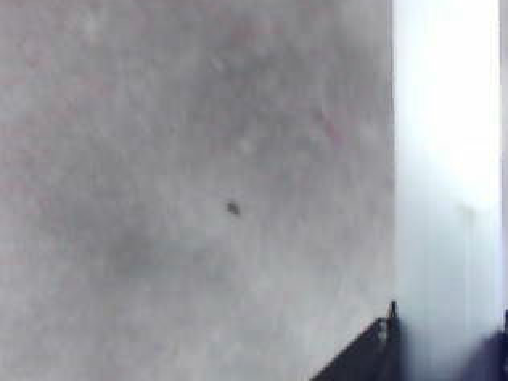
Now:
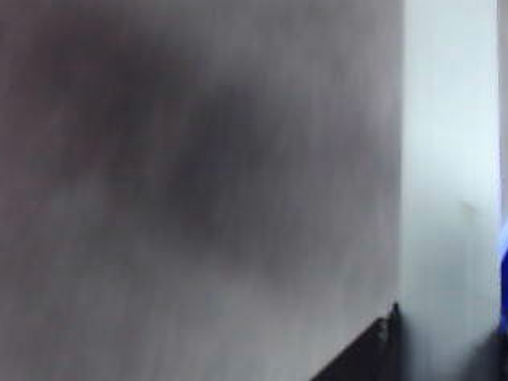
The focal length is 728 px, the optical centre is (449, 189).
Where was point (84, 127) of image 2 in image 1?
hidden
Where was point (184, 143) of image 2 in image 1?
hidden
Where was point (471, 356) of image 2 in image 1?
moved
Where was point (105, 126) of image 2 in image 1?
hidden
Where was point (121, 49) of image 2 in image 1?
hidden
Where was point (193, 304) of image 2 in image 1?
hidden
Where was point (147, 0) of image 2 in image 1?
out of view
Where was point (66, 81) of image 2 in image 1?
hidden
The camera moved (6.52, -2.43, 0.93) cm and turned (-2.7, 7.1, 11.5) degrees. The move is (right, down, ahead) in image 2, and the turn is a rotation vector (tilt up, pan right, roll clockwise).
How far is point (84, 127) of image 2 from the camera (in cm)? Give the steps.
Same point in image 1: hidden, so can't triangulate
Depth ≈ 24.1 cm
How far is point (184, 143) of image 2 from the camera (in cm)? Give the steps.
Same point in image 1: hidden, so can't triangulate
Depth ≈ 24.3 cm
